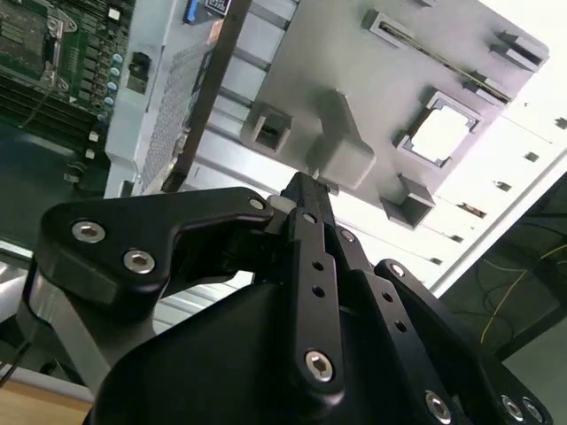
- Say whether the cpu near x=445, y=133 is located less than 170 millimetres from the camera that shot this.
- no
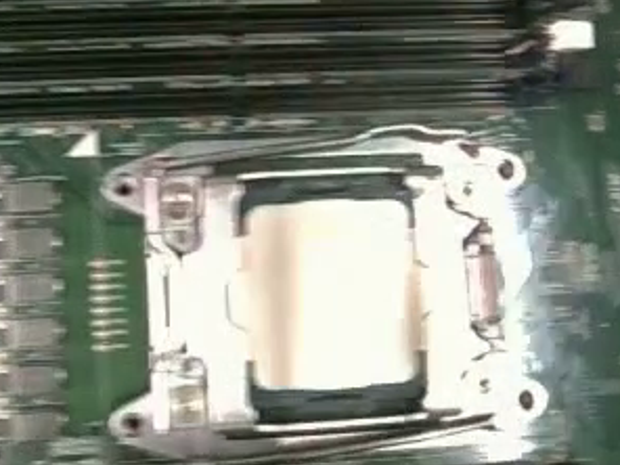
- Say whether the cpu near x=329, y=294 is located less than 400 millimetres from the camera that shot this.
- yes
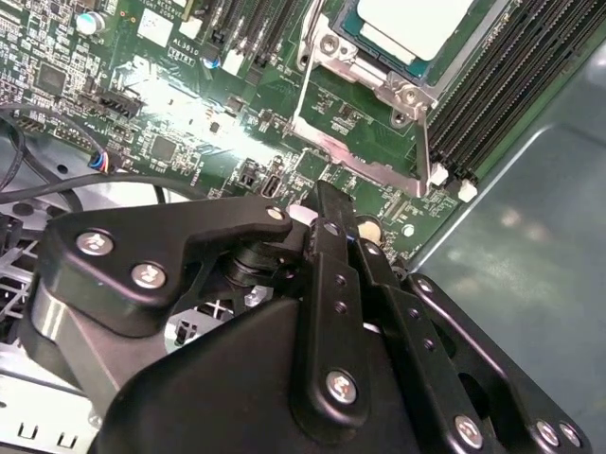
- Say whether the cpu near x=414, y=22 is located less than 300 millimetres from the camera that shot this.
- yes
